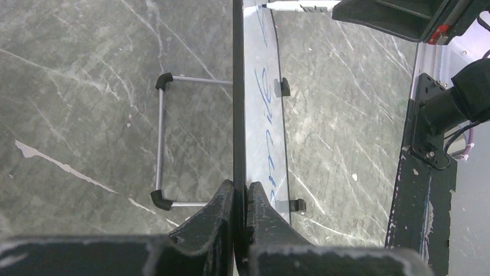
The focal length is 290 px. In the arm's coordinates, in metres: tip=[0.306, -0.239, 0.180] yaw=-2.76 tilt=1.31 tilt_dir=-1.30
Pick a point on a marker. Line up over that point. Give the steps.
Marker: pixel (304, 6)
Spot straight below the gripper: (185, 230)
Offset right in the image ≈ 0.061 m
Offset up in the image ≈ 0.184 m
Image right, in the arm's axes = (cos(yaw), sin(yaw)) = (cos(-2.76), sin(-2.76)) = (-0.928, -0.372)
Image up, in the arm's axes = (-sin(yaw), cos(yaw)) = (0.372, -0.928)
Move = offset right × image right + offset up × image up = 0.061 × (-0.928, -0.372) + 0.184 × (0.372, -0.928) = (0.012, -0.193) m
Target = tip + move = (0.306, -0.239) + (0.012, -0.193) = (0.318, -0.432) m
Length of the move = √(0.012² + (-0.193)²) = 0.193 m
Already lined up (within 0.02 m)? 0.193 ≥ 0.02, so no
